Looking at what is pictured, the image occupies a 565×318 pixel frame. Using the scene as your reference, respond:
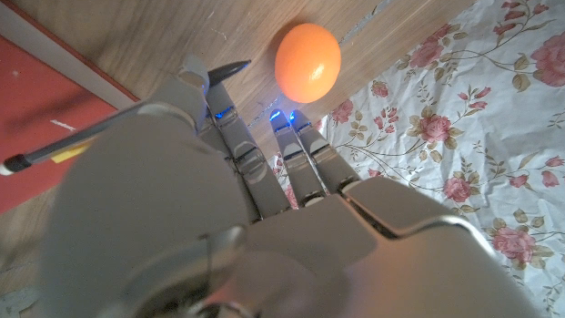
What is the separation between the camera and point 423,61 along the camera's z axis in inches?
18.55

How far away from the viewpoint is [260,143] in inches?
20.00

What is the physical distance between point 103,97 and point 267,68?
18.2cm

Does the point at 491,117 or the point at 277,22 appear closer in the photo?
the point at 277,22

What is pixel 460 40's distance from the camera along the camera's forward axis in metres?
0.44

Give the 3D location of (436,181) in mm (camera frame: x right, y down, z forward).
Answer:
(338, 46, 460)

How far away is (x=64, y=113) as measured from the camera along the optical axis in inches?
5.27

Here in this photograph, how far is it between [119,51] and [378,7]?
1.001 ft

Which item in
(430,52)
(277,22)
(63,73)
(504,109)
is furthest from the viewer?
(430,52)

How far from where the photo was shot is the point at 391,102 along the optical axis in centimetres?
50.2

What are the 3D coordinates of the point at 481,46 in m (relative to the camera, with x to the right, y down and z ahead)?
(0.391, -0.202, 0.419)

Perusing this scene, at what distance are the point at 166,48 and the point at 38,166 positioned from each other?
13.5cm

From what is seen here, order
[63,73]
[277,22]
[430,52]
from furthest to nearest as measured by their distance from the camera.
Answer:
1. [430,52]
2. [277,22]
3. [63,73]

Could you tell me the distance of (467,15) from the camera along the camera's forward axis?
0.44 m

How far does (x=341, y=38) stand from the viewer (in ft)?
0.98

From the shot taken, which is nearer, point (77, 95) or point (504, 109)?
point (77, 95)

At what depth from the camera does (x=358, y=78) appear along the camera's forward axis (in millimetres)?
470

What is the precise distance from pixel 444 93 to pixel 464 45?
0.305ft

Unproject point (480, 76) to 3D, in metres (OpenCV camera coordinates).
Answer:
(0.387, -0.149, 0.415)

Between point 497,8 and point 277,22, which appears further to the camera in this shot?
point 497,8

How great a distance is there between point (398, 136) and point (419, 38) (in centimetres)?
19.4

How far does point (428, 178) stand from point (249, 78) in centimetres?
44.2

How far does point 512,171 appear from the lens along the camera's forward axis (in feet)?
1.28
